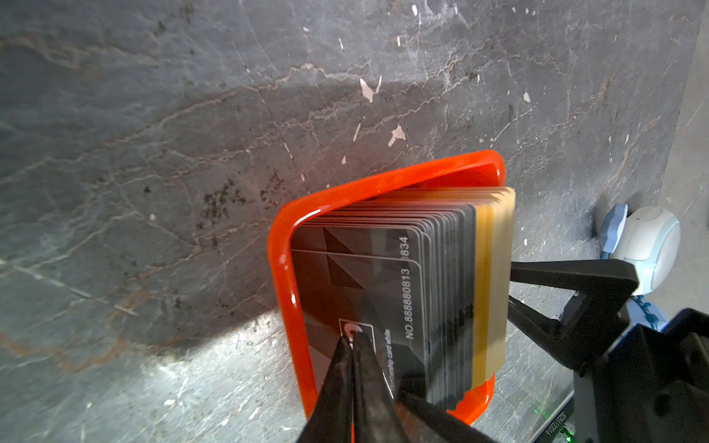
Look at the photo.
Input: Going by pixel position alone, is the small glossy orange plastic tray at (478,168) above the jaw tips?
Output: Yes.
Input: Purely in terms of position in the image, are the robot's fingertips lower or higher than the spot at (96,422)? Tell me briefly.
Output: In the image, the robot's fingertips appear higher than the spot at (96,422).
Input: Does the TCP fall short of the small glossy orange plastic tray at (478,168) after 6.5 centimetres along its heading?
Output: No.
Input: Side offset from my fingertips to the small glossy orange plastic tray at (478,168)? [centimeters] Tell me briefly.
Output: Close to 5.1 centimetres right.
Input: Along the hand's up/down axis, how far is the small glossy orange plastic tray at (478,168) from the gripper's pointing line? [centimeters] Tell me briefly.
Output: Approximately 5.7 centimetres up.
